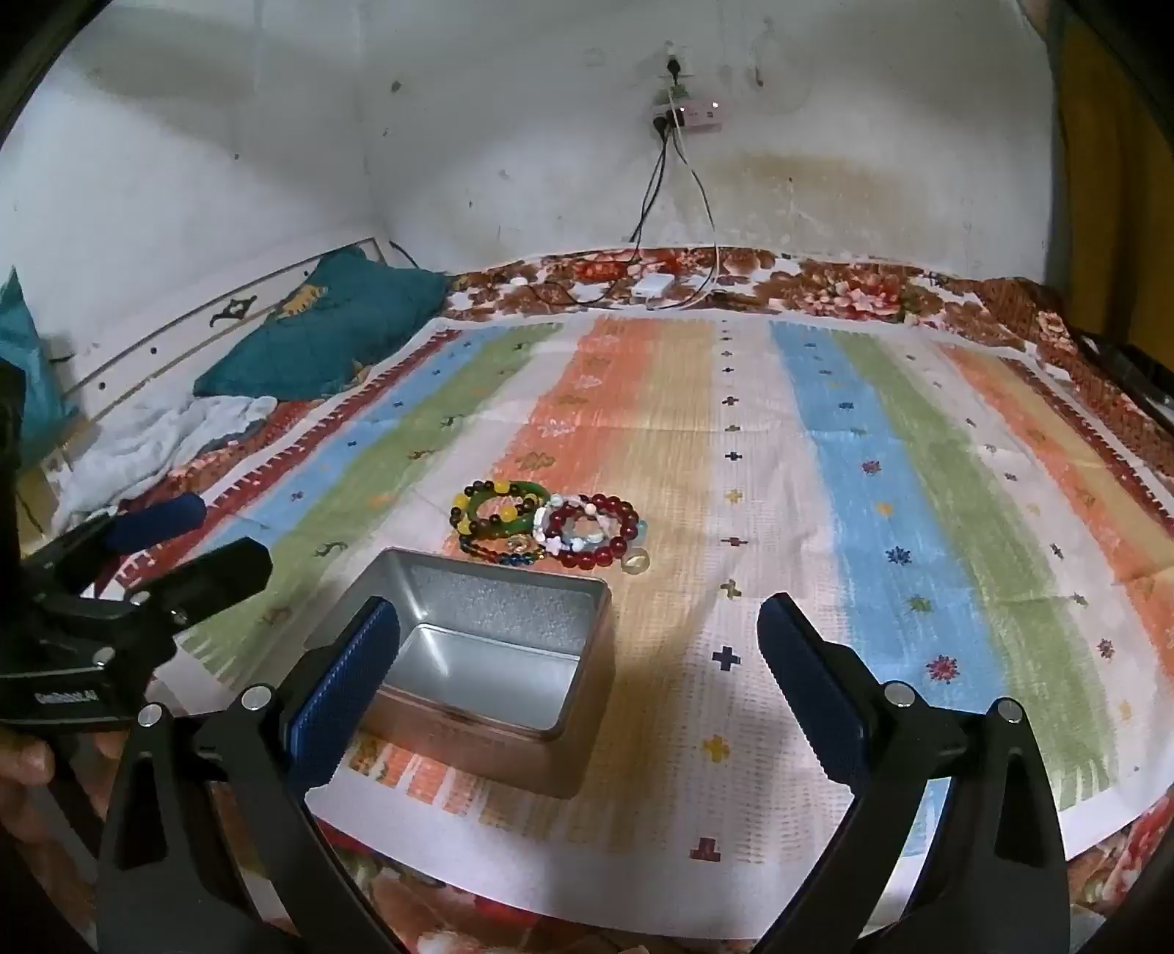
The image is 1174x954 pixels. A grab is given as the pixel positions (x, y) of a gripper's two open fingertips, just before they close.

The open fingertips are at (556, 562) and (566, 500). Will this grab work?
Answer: Yes

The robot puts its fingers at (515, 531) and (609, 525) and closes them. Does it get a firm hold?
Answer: No

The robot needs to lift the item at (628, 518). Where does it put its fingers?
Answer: [[529, 526], [644, 518]]

